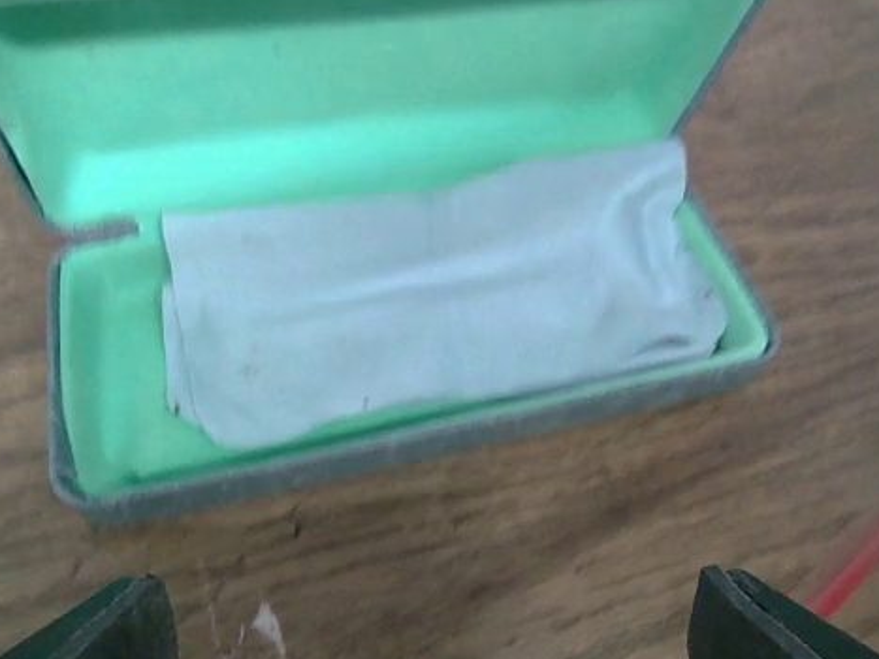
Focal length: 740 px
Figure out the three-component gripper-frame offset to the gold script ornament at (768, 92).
No gold script ornament in view, so I can't say.
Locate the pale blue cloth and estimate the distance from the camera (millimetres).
(422, 296), 183 mm
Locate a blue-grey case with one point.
(386, 194)
